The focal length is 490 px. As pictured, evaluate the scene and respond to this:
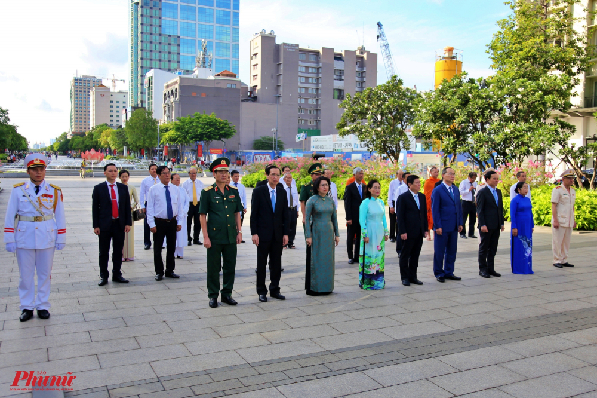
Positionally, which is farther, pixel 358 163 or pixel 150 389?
pixel 358 163

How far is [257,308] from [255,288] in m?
1.05

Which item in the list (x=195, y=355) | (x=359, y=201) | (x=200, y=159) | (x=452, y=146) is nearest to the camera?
(x=195, y=355)

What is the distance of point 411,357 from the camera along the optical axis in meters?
4.67

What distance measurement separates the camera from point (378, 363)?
4523 mm

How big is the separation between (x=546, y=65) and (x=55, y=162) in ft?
168

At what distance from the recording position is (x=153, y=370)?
4.27 metres

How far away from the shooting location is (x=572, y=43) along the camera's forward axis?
1056 inches

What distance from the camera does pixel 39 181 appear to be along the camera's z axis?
5.80 m

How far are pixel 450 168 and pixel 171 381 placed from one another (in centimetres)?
526

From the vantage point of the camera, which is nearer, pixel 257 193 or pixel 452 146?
pixel 257 193

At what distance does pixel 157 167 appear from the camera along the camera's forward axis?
9281mm

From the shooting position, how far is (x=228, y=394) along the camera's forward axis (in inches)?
151

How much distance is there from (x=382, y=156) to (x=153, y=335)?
931 inches

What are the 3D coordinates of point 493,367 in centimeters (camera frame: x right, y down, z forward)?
(177, 153, 445)

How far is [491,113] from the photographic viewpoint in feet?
55.9

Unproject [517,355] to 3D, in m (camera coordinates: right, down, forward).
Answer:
(2.12, 1.52, 4.74)

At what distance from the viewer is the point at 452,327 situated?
5.58m

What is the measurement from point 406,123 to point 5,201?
63.7 ft

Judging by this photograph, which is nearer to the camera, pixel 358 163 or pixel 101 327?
pixel 101 327

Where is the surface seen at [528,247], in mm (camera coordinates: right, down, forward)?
(3978, 833, 8484)

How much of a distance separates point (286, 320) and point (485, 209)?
4.23 metres

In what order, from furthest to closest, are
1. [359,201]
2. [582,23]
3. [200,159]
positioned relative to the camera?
[200,159] > [582,23] > [359,201]
